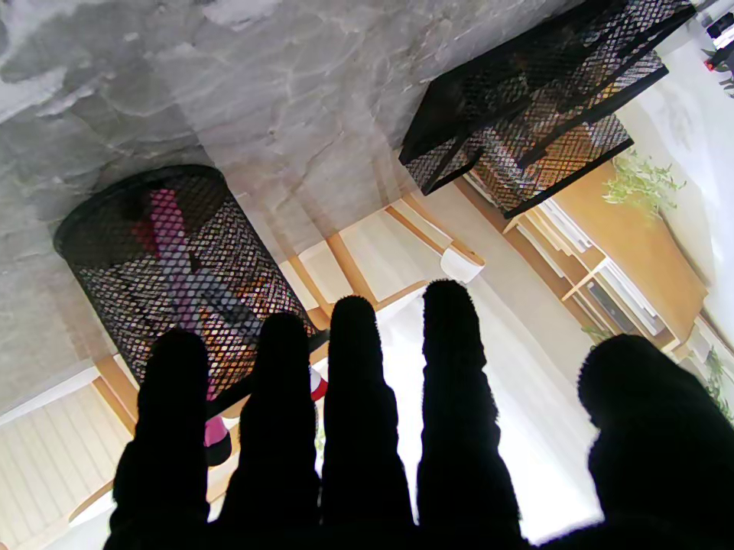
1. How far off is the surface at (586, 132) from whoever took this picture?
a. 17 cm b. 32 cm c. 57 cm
b
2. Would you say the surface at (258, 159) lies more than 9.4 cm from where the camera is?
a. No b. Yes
b
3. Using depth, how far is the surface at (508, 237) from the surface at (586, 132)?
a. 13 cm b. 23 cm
b
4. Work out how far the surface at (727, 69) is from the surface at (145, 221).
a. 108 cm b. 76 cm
a
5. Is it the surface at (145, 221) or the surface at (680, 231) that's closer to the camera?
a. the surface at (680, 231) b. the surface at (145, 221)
b
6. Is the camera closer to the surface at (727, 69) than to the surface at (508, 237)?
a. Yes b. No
b
